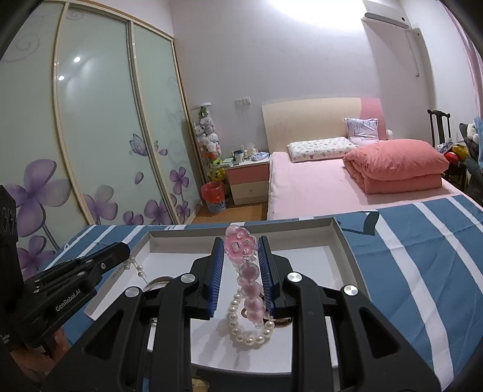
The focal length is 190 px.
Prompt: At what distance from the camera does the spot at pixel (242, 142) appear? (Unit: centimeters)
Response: About 215.3 centimeters.

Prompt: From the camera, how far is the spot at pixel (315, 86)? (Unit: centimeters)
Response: About 171.8 centimeters.

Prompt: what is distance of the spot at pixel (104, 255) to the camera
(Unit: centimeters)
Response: About 12.6 centimeters.

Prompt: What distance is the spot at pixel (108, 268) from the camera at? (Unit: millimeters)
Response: About 122 millimeters.

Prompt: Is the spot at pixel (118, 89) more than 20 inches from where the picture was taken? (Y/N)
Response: Y.

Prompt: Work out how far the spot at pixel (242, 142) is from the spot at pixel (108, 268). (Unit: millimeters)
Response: About 2148 millimeters.

